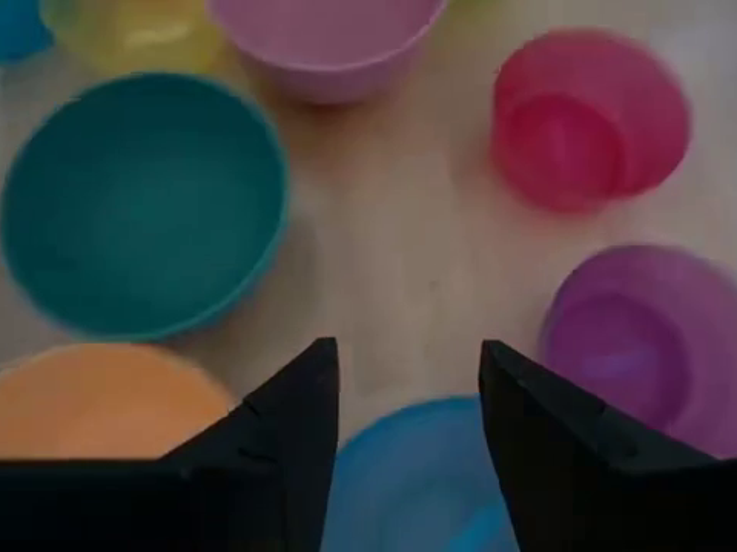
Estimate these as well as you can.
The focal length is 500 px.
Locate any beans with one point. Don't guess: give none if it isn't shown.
none
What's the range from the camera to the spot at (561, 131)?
35.1cm.
